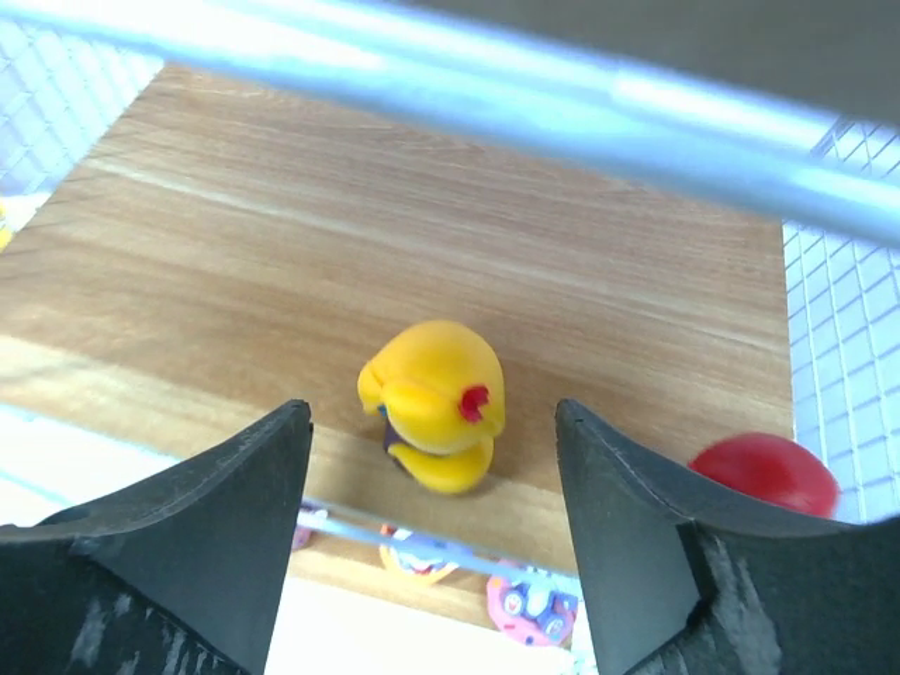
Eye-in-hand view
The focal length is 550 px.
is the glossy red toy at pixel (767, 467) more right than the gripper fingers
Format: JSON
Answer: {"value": true}
